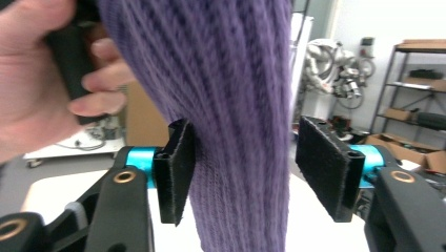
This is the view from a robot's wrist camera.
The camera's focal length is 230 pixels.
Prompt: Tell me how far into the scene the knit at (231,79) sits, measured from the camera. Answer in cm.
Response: 9.5 cm

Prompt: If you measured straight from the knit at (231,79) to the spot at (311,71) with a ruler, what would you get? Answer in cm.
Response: 274.1 cm

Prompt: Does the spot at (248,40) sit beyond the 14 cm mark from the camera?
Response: No

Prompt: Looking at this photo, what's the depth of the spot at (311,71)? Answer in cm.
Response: 257.8 cm

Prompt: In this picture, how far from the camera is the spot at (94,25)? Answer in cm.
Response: 17.5 cm

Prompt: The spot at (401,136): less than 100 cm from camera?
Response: No

